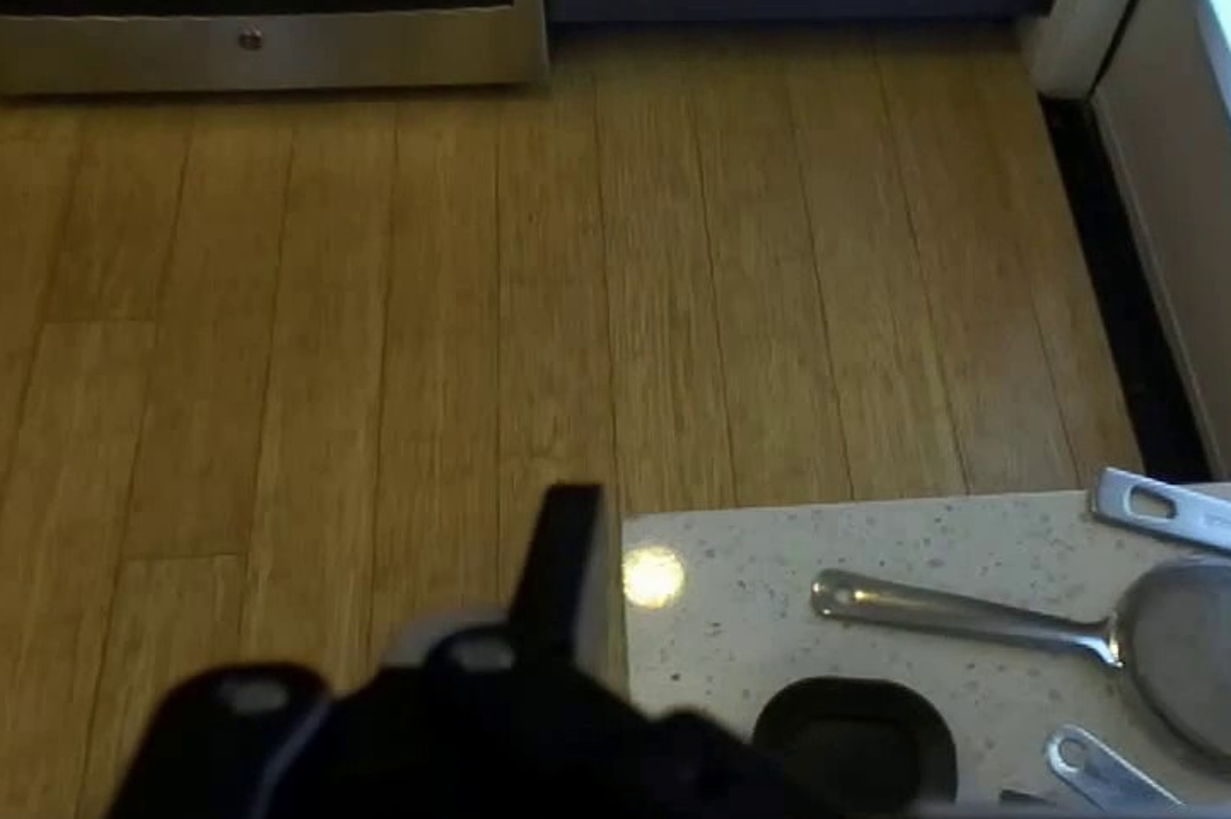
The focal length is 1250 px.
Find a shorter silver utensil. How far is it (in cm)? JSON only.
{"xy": [1085, 761], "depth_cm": 39.9}
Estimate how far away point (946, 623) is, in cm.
42.4
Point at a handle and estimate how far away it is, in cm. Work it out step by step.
Pixel: (857, 599)
Edges: (811, 590), (1110, 641)
Size in pixels = sqrt((1110 - 811)^2 + (641 - 590)^2) = 303 px
Actual size: about 10.2 cm
Depth = focal length * actual size / size in pixels = 1250 * 10.2 / 303 = 42.1 cm
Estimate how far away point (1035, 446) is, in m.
1.509
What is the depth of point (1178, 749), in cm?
40.5
